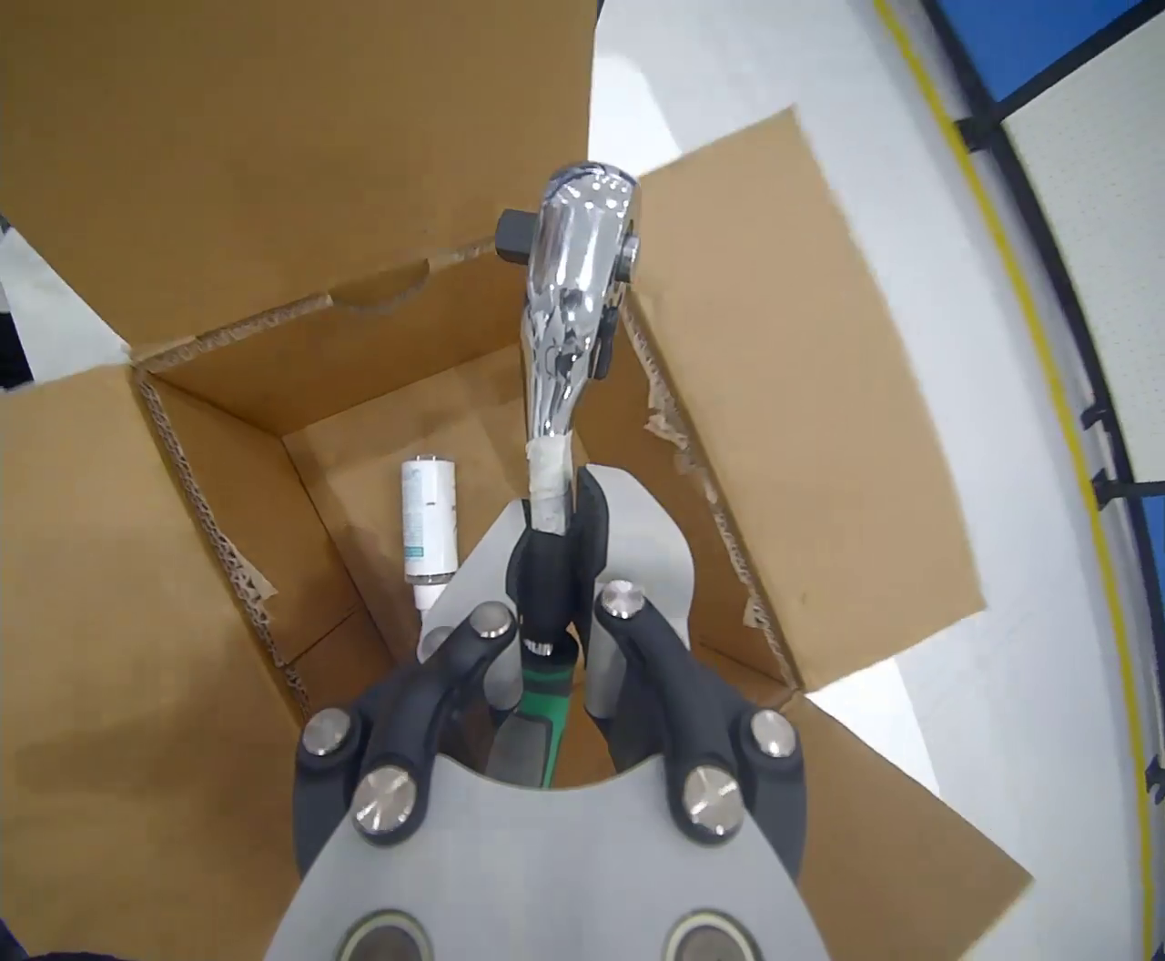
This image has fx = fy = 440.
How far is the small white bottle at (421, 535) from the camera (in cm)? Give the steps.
Actual span ~ 3.8 cm
Edges: (402, 537), (456, 534)
Span in pixels = sqrt((456 - 402)**2 + (537 - 534)**2) = 54 px
Distance = focal length * actual span / span in pixels = 440 * 3.8 / 54 = 31.0 cm
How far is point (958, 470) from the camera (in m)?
1.354
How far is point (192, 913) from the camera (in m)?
0.151
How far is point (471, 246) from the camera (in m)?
0.219
